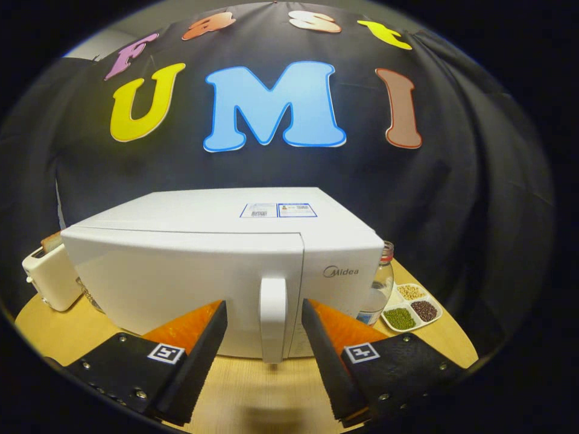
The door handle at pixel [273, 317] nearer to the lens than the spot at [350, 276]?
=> Yes.
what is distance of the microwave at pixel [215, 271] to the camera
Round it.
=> 13 cm.
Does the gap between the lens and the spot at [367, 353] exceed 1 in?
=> Yes.
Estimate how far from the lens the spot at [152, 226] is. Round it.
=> 16 cm.
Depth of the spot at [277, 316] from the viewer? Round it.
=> 12 cm.
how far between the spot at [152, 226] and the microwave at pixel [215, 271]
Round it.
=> 9 cm.
